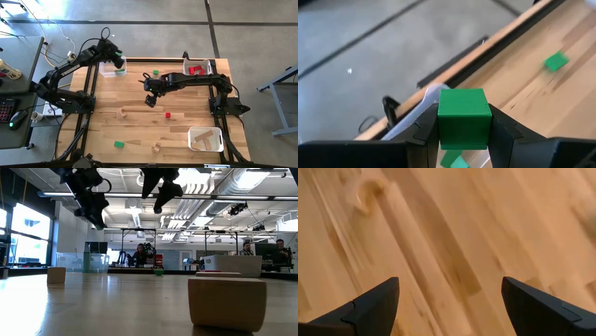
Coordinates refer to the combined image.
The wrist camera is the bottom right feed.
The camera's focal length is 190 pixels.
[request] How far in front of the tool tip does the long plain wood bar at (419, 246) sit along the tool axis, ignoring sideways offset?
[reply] around 20 cm
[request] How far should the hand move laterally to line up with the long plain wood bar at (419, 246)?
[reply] left: 4 cm
